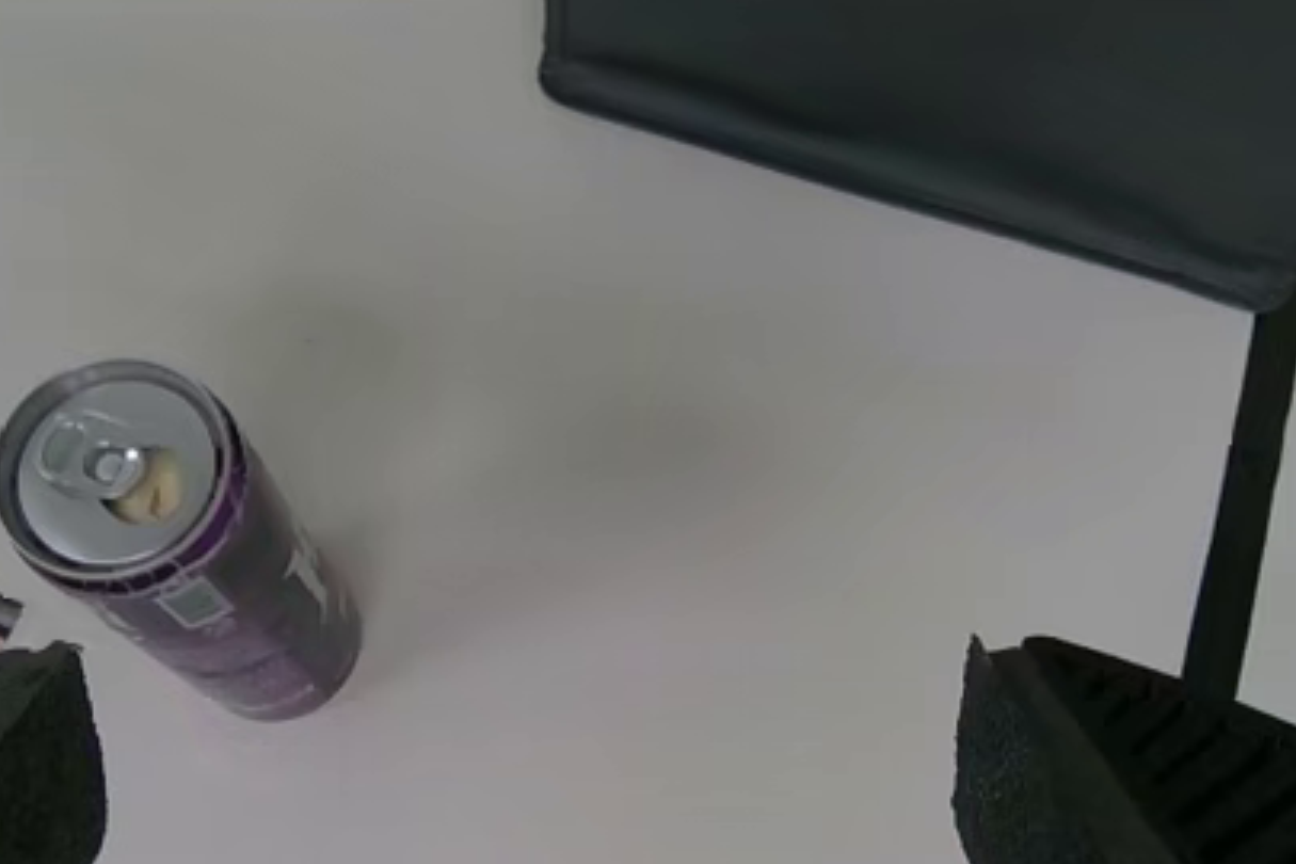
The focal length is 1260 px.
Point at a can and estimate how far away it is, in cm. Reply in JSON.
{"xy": [139, 500], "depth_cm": 28.2}
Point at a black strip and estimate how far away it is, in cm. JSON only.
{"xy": [1217, 638], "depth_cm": 43.3}
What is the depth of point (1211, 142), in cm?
41.6
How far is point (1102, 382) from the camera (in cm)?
46.1
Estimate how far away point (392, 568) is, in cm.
43.6
